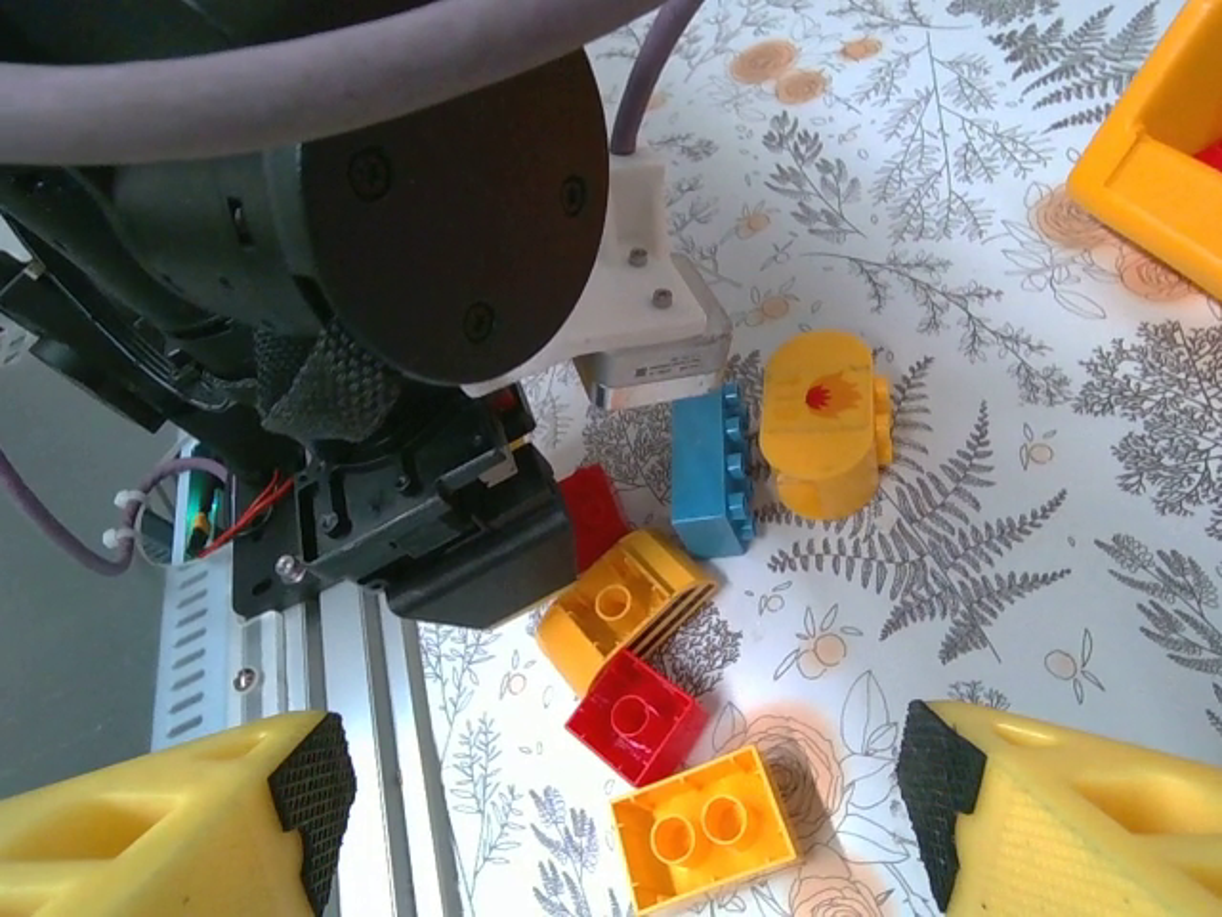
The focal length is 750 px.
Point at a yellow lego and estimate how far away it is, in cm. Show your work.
Location: (705, 828)
Edge pixels: (623, 859), (777, 802)
Size in the image = sqrt((777 - 623)^2 + (859 - 802)^2) = 164 px
True size ≈ 4.7 cm
Distance = focal length * true size / size in the image = 750 * 4.7 / 164 = 21.5 cm
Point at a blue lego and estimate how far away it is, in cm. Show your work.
Location: (707, 469)
Edge pixels: (672, 473), (748, 469)
Size in the image = sqrt((748 - 672)^2 + (473 - 469)^2) = 76 px
True size ≈ 2.7 cm
Distance = focal length * true size / size in the image = 750 * 2.7 / 76 = 26.6 cm
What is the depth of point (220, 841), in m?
0.065
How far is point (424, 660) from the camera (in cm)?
29.8
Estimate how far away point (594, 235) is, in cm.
12.2
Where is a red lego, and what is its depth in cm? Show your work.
Location: (648, 713)
Edge pixels: (590, 687), (686, 757)
Size in the image = sqrt((686 - 590)^2 + (757 - 687)^2) = 119 px
True size ≈ 3.7 cm
Distance = focal length * true size / size in the image = 750 * 3.7 / 119 = 23.3 cm
